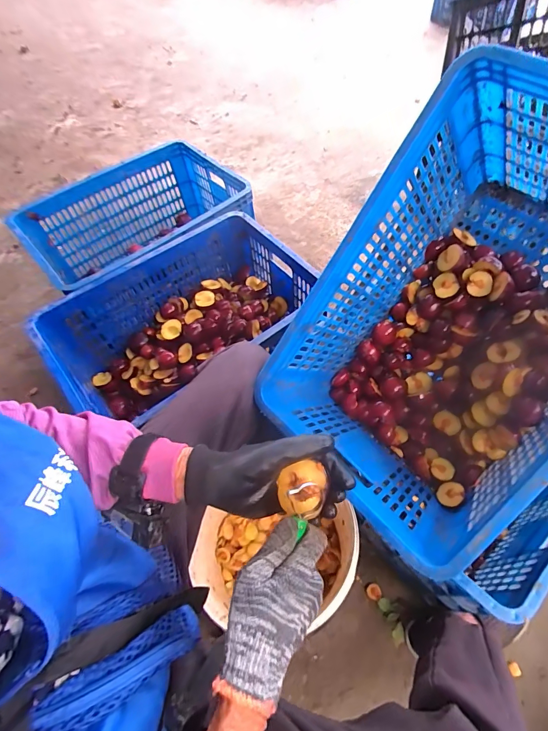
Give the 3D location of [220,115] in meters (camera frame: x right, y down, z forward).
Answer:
(-0.250, -1.203, 1.806)

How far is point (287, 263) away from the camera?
2.841 feet

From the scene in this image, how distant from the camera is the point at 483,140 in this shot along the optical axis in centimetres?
54.9

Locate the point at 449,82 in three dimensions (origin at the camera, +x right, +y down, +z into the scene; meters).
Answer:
(0.216, -0.345, 0.436)

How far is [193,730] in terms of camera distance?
0.305m

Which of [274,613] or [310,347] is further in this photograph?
[310,347]

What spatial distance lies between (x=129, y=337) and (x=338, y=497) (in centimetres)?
79.6

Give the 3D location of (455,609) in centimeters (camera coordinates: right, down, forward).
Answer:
(32.2, 43.1, 62.0)

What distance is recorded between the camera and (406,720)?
0.370m

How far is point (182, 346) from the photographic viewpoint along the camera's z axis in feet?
2.923

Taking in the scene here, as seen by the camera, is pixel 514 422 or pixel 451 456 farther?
pixel 451 456

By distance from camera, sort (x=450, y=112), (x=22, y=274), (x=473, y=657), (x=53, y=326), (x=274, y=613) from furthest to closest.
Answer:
(x=22, y=274) > (x=53, y=326) > (x=473, y=657) > (x=450, y=112) > (x=274, y=613)

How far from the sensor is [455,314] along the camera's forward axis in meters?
0.633

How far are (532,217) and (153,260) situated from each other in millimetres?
778

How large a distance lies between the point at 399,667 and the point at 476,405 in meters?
0.496

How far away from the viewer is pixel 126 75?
86.35 inches

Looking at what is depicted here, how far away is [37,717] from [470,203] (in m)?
0.894

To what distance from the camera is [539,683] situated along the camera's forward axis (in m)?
0.633

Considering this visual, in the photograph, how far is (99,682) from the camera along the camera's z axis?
12.25 inches

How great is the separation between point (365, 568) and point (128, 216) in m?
1.191

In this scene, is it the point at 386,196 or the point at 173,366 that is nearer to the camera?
the point at 386,196

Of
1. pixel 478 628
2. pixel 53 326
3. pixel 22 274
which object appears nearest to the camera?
pixel 478 628

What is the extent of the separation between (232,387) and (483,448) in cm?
42.9
